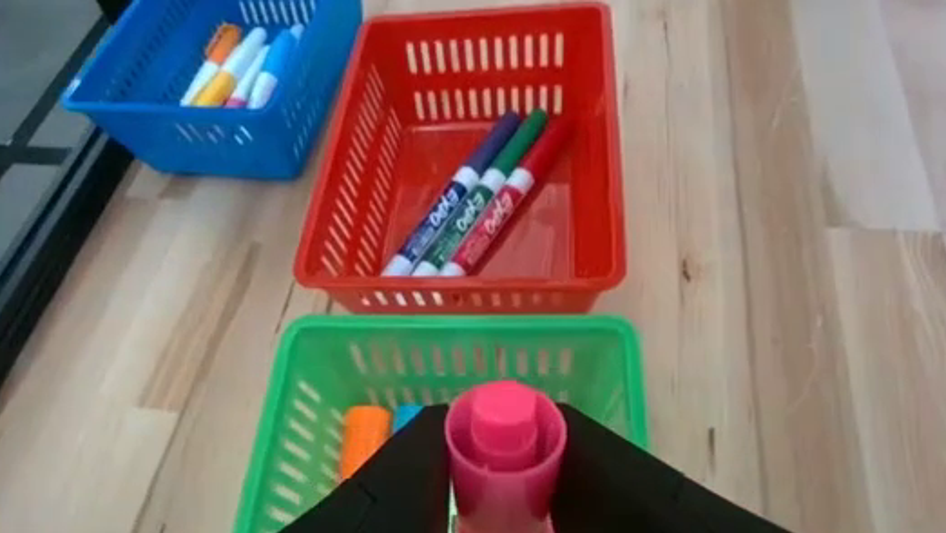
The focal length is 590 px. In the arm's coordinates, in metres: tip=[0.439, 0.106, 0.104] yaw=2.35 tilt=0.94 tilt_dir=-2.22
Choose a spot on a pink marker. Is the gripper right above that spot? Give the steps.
Pink marker: pixel (502, 455)
Spot straight below the gripper: (502, 434)
Offset right in the image ≈ 0.001 m
Offset up in the image ≈ -0.011 m
Image right, in the arm's axes = (cos(yaw), sin(yaw)) = (cos(2.35), sin(2.35)) = (-0.703, 0.711)
Image up, in the arm's axes = (-sin(yaw), cos(yaw)) = (-0.711, -0.703)
Move = offset right × image right + offset up × image up = 0.001 × (-0.703, 0.711) + (-0.011) × (-0.711, -0.703) = (0.007, 0.008) m
New position = tip + move = (0.439, 0.106) + (0.007, 0.008) = (0.446, 0.114) m
Distance to move = √(0.007² + 0.008²) = 0.011 m
Lined up (within 0.02 m)? 0.011 < 0.02, so yes
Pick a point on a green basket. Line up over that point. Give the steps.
Green basket: pixel (319, 388)
Spot straight below the gripper: (502, 434)
Offset right in the image ≈ -0.069 m
Offset up in the image ≈ 0.051 m
Image right, in the arm's axes = (cos(yaw), sin(yaw)) = (cos(2.35), sin(2.35)) = (-0.703, 0.711)
Image up, in the arm's axes = (-sin(yaw), cos(yaw)) = (-0.711, -0.703)
Move = offset right × image right + offset up × image up = -0.069 × (-0.703, 0.711) + 0.051 × (-0.711, -0.703) = (0.012, -0.085) m
New position = tip + move = (0.439, 0.106) + (0.012, -0.085) = (0.451, 0.021) m
Distance to move = √(0.012² + (-0.085)²) = 0.086 m
Lined up to begin with (within 0.02 m)? 0.086 ≥ 0.02, so no
